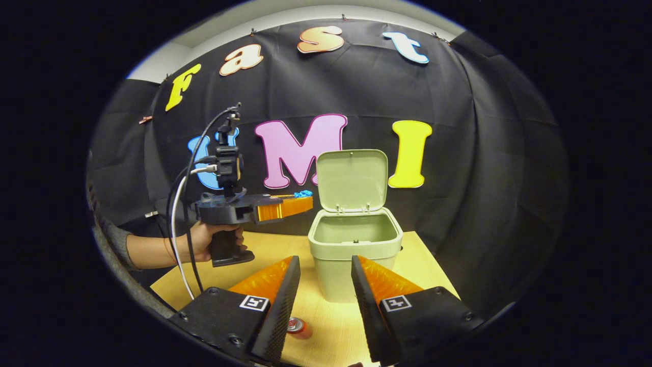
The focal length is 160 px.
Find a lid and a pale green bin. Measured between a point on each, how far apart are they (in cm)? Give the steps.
Lid: pixel (352, 169), depth: about 43.0 cm
Pale green bin: pixel (354, 228), depth: about 50.1 cm
Offset in the image plane: about 20.0 cm
Depth offset = 50.1 - 43.0 = 7.1 cm
Distance = sqrt(offset in the image plane^2 + depth offset^2) = sqrt(20.0^2 + 7.1^2) = 21.2 cm
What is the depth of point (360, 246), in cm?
27.9
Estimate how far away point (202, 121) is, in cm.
56.1
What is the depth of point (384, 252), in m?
0.277
